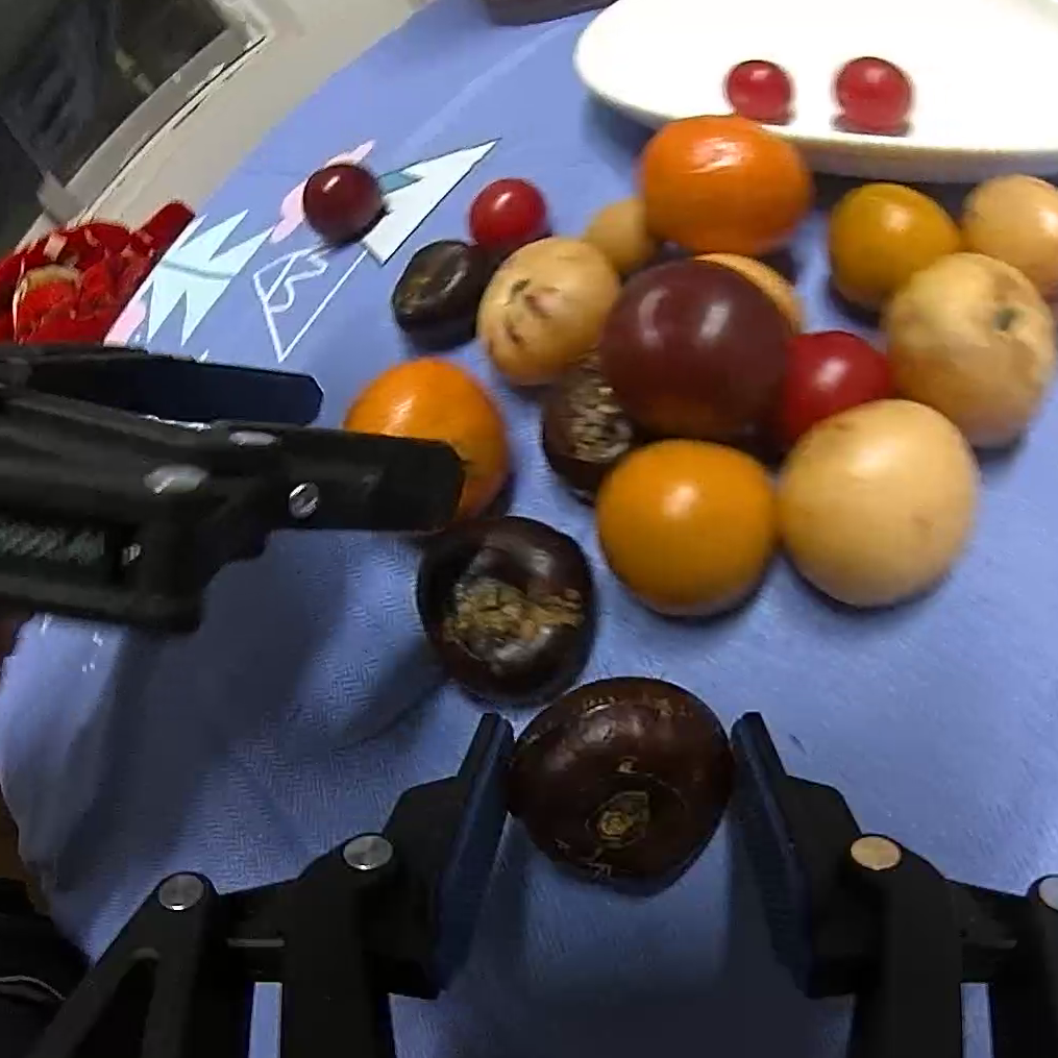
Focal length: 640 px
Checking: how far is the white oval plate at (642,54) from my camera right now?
The white oval plate at (642,54) sits 9.2 inches from the camera.
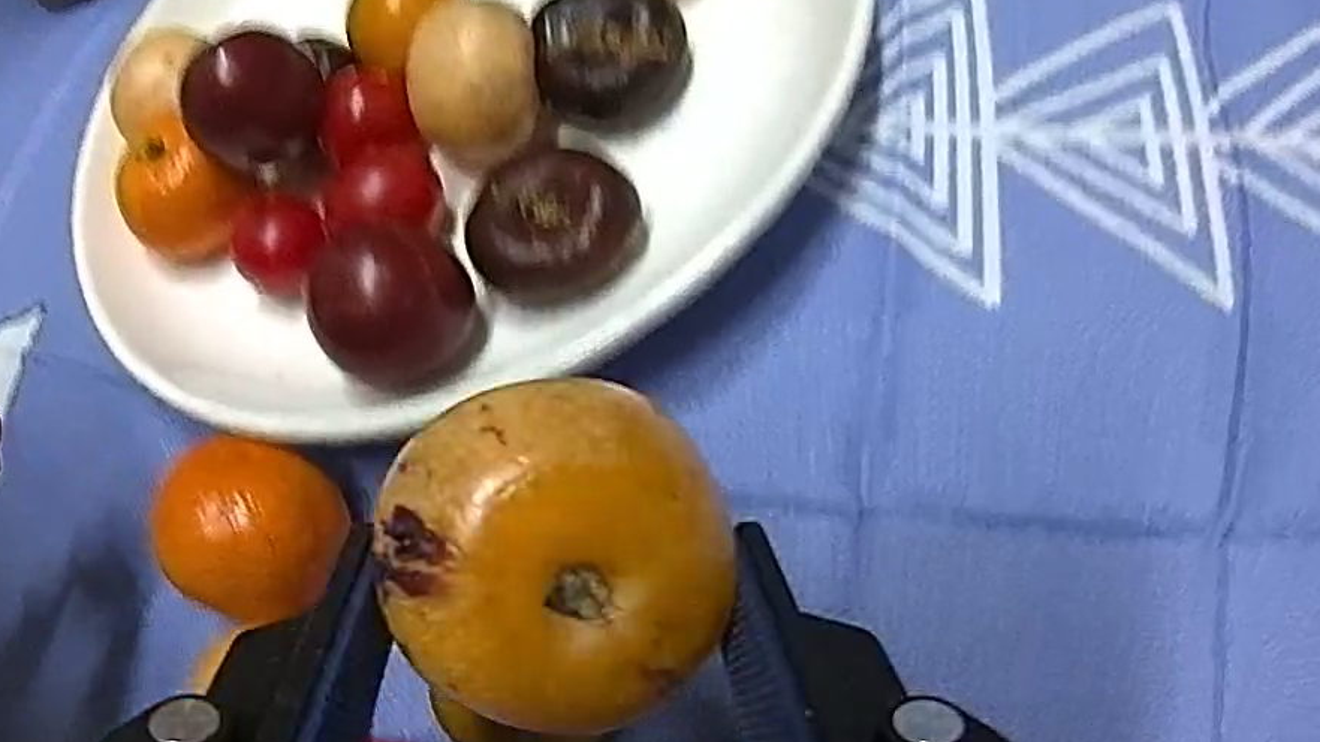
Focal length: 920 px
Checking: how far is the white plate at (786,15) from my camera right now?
The white plate at (786,15) sits 9.3 inches from the camera.
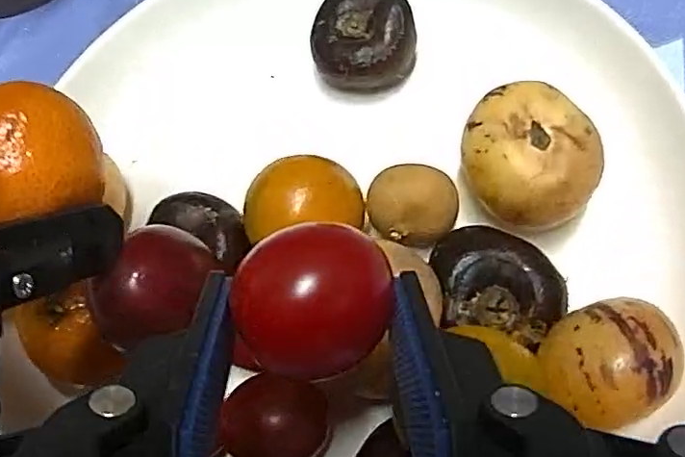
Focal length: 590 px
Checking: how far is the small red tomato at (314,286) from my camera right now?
The small red tomato at (314,286) sits 4.2 inches from the camera.
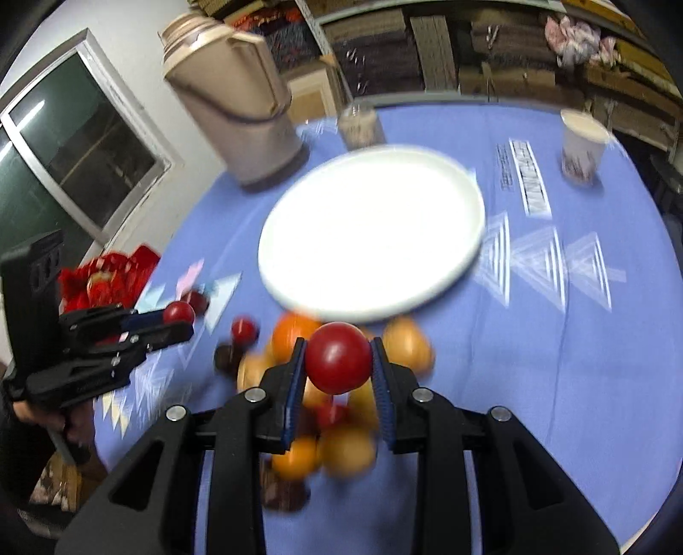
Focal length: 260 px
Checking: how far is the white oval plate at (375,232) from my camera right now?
The white oval plate at (375,232) sits 11.6 inches from the camera.
